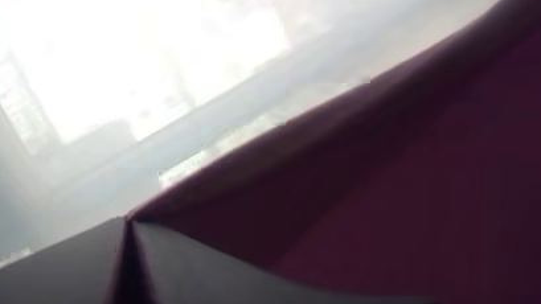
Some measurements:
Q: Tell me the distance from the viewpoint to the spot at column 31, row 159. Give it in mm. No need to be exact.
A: about 709 mm
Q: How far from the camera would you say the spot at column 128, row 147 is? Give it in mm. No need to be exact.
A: about 785 mm
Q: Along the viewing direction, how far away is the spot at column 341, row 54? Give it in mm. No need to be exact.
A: about 939 mm
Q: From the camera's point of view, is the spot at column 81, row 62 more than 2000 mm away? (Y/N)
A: N
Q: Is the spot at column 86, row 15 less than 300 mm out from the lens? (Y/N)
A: N
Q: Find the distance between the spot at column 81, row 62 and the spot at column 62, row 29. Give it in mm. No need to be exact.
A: about 66 mm
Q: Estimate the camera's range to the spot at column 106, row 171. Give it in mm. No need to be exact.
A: about 777 mm
